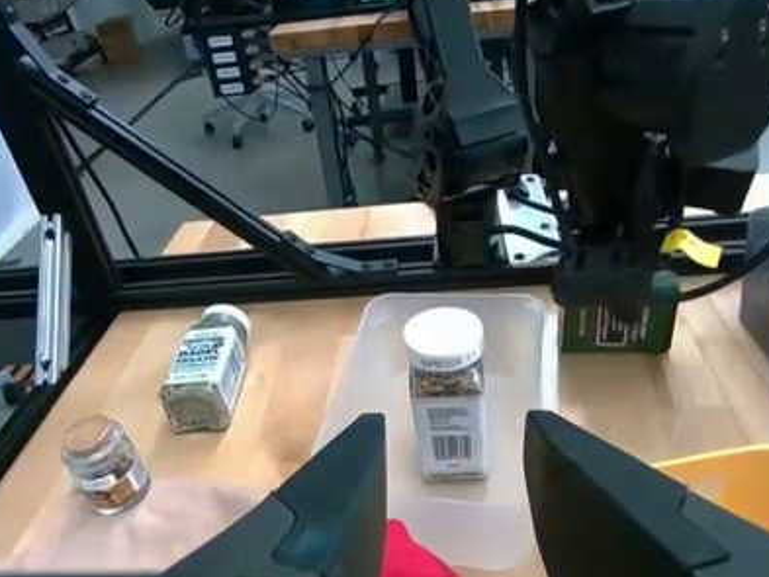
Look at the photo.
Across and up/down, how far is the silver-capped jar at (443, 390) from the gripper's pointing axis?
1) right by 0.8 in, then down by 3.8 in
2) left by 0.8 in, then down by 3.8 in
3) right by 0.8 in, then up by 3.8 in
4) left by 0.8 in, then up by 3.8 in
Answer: 1)
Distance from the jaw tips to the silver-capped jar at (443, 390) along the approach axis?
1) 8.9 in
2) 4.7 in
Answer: 1)
